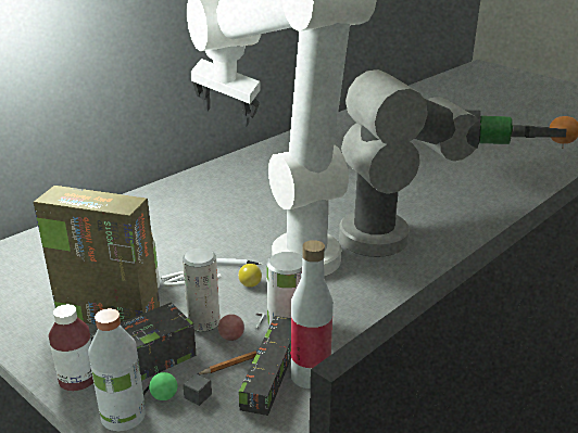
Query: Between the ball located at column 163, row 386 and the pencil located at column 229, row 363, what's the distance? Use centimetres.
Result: 12.0 cm
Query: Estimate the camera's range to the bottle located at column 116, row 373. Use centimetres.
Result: 91.4 cm
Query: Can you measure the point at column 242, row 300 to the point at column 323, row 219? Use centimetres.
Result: 20.5 cm
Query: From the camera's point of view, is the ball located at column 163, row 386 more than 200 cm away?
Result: no
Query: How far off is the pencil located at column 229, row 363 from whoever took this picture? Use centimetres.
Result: 107.2 cm
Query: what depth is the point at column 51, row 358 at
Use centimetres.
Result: 109.6 cm
